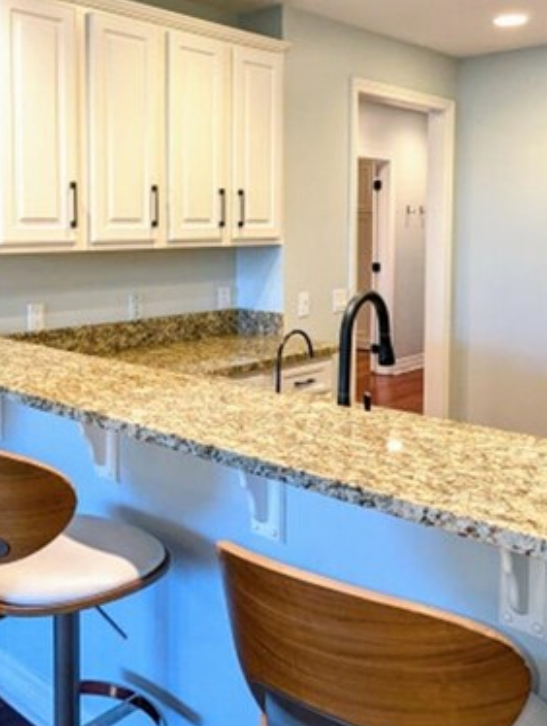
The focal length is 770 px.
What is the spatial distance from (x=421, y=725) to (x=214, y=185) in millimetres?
2763

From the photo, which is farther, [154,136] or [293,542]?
[154,136]

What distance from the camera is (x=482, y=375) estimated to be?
5064 millimetres

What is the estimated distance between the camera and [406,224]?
746cm

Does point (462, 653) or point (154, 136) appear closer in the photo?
point (462, 653)

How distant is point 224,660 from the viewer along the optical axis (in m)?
1.88

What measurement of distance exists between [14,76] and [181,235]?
982 mm

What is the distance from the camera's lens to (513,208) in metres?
4.72

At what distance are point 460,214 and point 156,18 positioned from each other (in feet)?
8.57

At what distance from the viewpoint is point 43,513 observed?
154cm

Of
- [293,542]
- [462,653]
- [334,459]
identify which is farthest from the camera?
[293,542]

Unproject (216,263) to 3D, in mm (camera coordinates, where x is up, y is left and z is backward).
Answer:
(535, 301, -3962)

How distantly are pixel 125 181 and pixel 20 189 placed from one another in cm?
48

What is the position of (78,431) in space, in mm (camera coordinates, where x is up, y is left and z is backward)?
(-183, 555, -2214)

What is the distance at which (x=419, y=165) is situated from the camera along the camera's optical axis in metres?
7.59

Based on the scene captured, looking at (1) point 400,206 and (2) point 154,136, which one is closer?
(2) point 154,136

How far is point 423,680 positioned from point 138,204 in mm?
2518

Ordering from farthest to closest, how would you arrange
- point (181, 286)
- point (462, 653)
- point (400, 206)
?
point (400, 206) > point (181, 286) > point (462, 653)

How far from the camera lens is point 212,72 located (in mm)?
3292

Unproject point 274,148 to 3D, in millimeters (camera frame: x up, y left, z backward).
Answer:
(1048, -2, -3621)

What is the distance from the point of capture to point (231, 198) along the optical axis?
11.5 feet

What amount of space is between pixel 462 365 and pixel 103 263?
2675mm

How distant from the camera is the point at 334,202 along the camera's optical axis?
4062 millimetres
